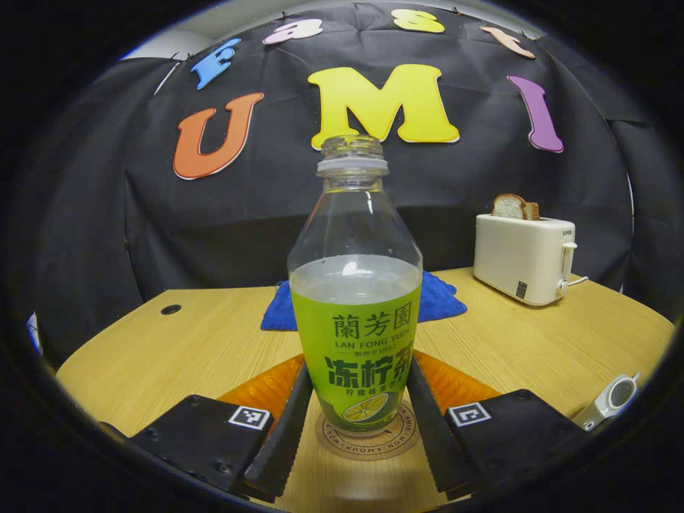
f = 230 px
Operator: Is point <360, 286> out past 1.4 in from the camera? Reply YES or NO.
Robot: YES
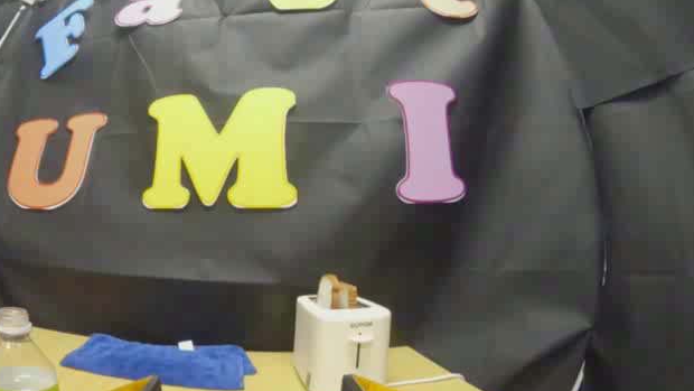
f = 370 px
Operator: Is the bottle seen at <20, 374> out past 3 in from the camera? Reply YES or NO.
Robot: YES
